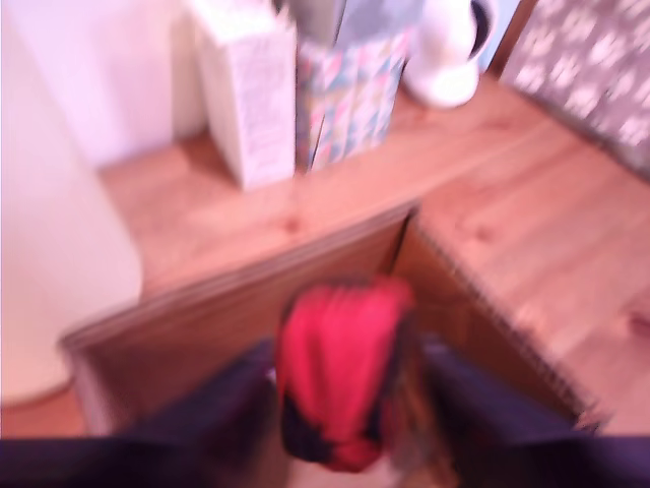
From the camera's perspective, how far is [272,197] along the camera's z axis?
1.425 feet

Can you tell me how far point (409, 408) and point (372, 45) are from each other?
28.3 cm

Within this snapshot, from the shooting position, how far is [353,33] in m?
0.358

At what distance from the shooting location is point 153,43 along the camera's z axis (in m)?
0.383

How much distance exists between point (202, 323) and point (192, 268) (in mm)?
207

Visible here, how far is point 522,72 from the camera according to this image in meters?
0.566

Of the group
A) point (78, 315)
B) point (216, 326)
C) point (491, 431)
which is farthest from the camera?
point (78, 315)

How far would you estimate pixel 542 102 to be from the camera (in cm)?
55.5

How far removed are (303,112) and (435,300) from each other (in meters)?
0.261

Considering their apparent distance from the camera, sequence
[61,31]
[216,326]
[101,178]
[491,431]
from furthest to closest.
[101,178] → [61,31] → [216,326] → [491,431]

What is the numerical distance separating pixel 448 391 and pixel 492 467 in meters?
0.022

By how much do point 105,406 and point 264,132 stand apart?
0.288 meters

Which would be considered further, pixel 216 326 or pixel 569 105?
pixel 569 105

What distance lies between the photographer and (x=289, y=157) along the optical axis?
43.2 centimetres

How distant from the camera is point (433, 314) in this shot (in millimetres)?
206

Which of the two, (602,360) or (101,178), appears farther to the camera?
(101,178)

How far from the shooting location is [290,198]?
0.435m

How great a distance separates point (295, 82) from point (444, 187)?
178mm

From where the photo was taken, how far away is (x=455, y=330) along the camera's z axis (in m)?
0.194

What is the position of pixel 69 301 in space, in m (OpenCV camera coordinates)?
(-0.145, 0.030, 0.259)

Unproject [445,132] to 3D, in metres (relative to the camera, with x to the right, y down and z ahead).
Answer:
(0.130, -0.128, 0.508)

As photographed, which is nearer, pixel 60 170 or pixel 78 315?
pixel 60 170

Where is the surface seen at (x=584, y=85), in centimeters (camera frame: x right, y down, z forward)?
(28.8, -18.2, 51.7)
